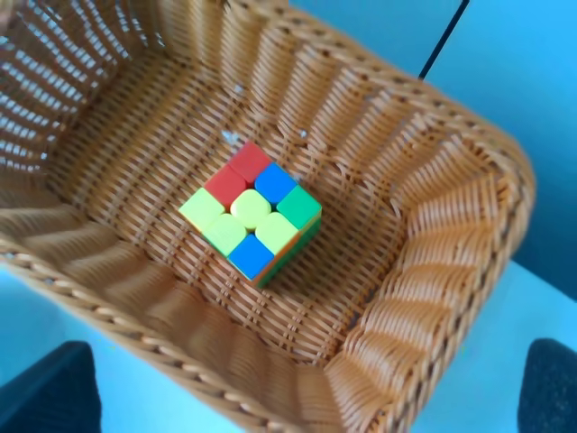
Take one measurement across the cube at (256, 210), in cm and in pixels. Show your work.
Actual size ≈ 5.7 cm
Edge pixels: (218, 249), (290, 177)
Size in pixels = √((290 − 218)² + (249 − 177)²) = 102 px
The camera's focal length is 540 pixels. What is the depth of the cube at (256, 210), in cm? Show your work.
Depth = focal length × actual size / size in pixels = 540 × 5.7 / 102 = 30.2 cm
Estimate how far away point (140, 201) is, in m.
0.36
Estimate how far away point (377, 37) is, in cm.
49.0
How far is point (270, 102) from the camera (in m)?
0.35
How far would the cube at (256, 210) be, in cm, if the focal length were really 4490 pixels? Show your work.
Depth = focal length × actual size / size in pixels = 4490 × 5.7 / 102 = 250.9 cm
